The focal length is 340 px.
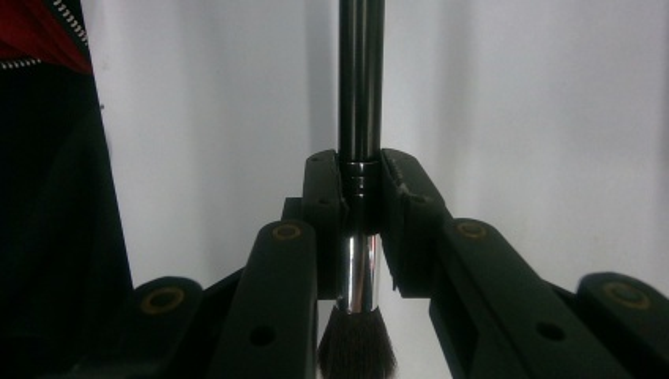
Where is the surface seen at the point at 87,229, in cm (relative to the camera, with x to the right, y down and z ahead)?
(-13.1, 2.1, 18.1)

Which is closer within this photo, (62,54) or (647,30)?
(647,30)

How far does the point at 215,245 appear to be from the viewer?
0.570ft

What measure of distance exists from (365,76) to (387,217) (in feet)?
0.124

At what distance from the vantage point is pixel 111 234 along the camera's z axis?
18.5 cm

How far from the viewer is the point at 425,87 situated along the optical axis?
0.505 ft

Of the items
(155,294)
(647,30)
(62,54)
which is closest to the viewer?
(155,294)

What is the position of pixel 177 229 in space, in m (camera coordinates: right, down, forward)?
(-0.080, 0.020, 0.175)

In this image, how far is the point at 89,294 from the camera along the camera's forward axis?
18.8 centimetres

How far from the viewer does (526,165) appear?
15.4 centimetres

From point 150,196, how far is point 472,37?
0.172 m

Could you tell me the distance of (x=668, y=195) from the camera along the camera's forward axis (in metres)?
0.149

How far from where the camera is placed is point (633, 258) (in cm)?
15.4

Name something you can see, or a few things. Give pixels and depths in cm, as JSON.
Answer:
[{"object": "brush", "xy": [360, 119], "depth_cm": 9.4}]

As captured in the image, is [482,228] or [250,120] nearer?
[482,228]

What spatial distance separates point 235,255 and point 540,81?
163 millimetres

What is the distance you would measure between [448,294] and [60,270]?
19.9 cm

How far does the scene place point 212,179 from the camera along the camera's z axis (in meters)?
0.170
